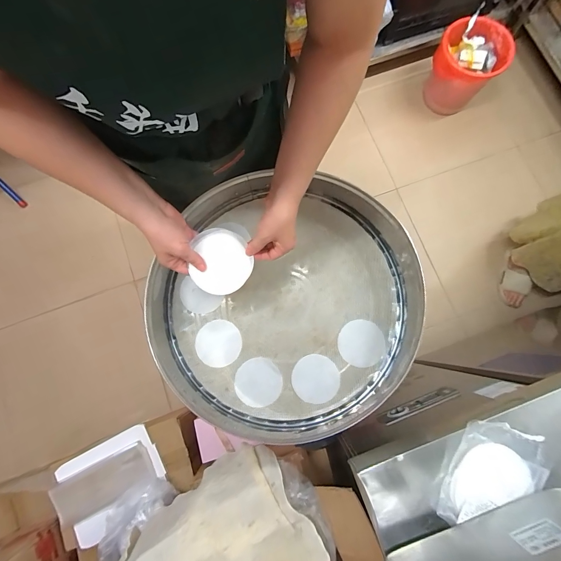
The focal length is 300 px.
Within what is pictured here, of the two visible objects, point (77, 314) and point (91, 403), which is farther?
point (77, 314)

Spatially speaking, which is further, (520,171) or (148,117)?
(520,171)

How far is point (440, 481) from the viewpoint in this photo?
40.0 centimetres

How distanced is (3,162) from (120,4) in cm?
155.5

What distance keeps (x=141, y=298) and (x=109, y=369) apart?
31.4 centimetres

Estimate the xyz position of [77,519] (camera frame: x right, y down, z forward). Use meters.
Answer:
(-0.604, 0.713, 0.893)

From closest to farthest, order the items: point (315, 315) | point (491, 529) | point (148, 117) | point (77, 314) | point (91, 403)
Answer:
point (148, 117), point (491, 529), point (315, 315), point (91, 403), point (77, 314)

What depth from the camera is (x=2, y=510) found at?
979 mm

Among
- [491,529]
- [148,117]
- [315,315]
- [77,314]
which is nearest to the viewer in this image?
[148,117]

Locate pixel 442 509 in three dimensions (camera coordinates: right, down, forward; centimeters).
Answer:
(20.7, 29.2, 38.2)

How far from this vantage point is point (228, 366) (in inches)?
24.47

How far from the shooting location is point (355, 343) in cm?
62.6

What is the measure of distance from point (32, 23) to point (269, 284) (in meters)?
0.516

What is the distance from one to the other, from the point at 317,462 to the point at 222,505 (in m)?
0.296

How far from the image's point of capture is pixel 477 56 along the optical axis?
122.6 cm

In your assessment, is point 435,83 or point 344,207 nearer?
point 344,207

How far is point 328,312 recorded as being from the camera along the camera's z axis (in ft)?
2.088

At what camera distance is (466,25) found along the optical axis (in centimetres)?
124.3

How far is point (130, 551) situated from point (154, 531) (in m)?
0.054

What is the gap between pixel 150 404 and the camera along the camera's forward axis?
1.175m

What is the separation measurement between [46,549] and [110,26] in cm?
120.2

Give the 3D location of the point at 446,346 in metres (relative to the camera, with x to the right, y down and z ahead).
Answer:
(0.664, 0.263, 1.196)

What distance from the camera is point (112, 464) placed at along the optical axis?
1035mm
